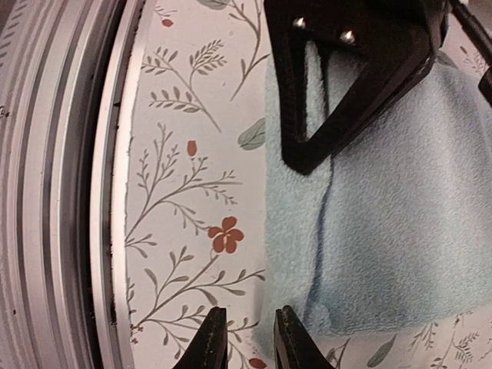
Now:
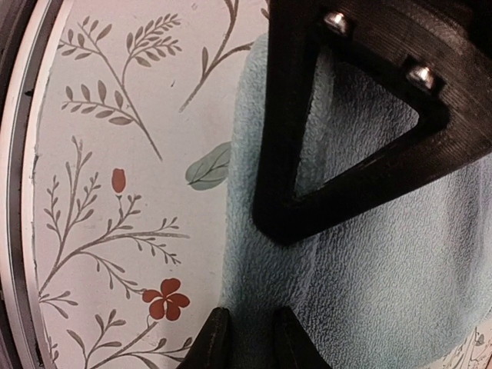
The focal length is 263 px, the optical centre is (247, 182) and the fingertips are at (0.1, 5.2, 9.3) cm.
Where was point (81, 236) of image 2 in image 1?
[164, 189]
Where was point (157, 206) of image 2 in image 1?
[219, 163]
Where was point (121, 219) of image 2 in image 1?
[193, 174]
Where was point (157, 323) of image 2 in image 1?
[218, 256]
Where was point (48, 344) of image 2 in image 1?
[127, 284]
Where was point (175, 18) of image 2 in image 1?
[220, 42]
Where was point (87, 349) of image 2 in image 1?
[159, 286]
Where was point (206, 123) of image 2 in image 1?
[248, 106]
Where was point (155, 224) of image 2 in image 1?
[218, 175]
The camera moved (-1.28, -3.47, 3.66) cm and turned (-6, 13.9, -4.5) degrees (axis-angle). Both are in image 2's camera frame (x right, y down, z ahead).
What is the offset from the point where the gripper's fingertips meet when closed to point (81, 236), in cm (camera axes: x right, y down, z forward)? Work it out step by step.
Match in image 1: (164, 189)
Lens distortion: too large to triangulate
Depth by eye ≈ 8.3 cm
Right of the camera ≈ -6.2 cm
Down from the camera ≈ 2.0 cm
Offset = (right, down, depth) - fingertips = (-6.2, 2.0, 8.3) - (0.1, 5.2, 9.3) = (-6.3, -3.2, -1.0) cm
Between the fingers? no
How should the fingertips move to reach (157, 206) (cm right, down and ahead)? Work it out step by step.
Match in image 1: (219, 163)
Lens distortion: small
Without the rotation = (219, 163) rotated by (6, -13.9, 4.5) degrees = (153, 128)
Shift in y = 128 - 206 = -78 px
Pixels from centre = 128 - 182 = -54 px
Depth = (focal length · move down - pixels from centre · move ahead) / shift = (263 · (-3.47) - (-54) · 3.66) / (-78) = (-912.61 - (-197.64)) / (-78) = -714.97 / (-78) = 9.2 cm
Right of the camera ≈ -3.3 cm
Down from the camera ≈ 0.9 cm
Offset = (right, down, depth) - fingertips = (-3.3, 0.9, 9.2) - (0.1, 5.2, 9.3) = (-3.4, -4.3, -0.1) cm
Between the fingers? no
